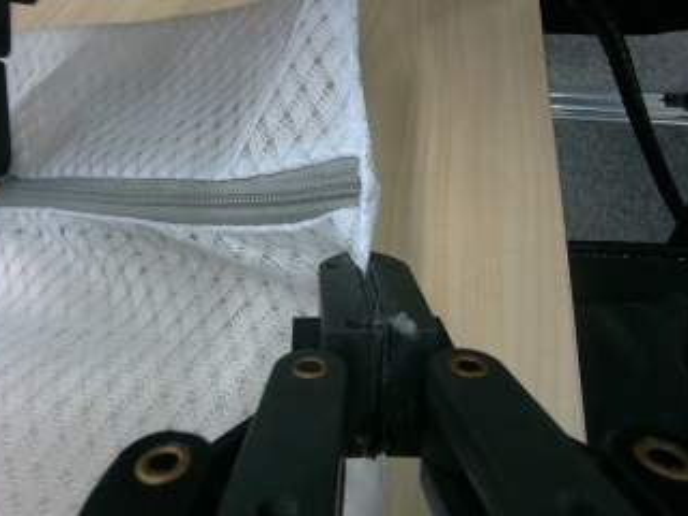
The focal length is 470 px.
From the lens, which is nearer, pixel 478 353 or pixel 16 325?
pixel 478 353

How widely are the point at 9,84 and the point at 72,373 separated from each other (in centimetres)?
14.6

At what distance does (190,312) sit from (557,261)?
0.11 metres

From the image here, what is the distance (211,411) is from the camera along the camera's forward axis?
100mm

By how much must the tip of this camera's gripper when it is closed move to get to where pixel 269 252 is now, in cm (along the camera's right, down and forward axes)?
(-2.5, -0.8, 1.4)

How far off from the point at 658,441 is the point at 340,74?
134 mm

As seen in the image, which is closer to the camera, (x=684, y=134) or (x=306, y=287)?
(x=306, y=287)

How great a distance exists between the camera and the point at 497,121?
0.573 feet

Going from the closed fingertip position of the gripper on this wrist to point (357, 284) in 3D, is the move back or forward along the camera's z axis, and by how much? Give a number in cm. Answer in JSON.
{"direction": "back", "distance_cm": 2.1}

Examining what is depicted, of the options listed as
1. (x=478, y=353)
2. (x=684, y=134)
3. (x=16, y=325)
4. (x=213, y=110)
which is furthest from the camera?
(x=684, y=134)

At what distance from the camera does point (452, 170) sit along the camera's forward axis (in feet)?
0.53

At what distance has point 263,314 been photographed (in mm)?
116

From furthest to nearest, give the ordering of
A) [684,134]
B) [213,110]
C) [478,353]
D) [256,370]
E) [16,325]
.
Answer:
[684,134]
[213,110]
[16,325]
[256,370]
[478,353]

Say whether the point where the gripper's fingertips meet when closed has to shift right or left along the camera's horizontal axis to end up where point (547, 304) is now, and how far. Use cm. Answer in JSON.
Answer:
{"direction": "right", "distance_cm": 5.2}

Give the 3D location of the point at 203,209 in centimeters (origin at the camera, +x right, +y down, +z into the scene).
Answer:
(-4.6, -1.6, 14.9)

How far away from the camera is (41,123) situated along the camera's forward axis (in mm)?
182

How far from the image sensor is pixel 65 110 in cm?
18.4

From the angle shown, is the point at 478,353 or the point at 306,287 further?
the point at 306,287

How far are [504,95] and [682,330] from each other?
0.12 meters

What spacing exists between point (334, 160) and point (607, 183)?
3.866 ft

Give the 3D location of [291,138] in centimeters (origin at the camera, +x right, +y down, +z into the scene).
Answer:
(-1.8, -4.1, 16.0)

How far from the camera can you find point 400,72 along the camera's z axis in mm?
192

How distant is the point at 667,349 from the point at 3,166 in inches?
10.30

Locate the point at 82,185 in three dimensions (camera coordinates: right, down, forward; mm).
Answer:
(-94, -26, 162)

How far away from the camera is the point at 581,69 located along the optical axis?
1.38 metres

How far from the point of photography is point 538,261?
14.1cm

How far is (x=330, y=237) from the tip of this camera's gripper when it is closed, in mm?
21
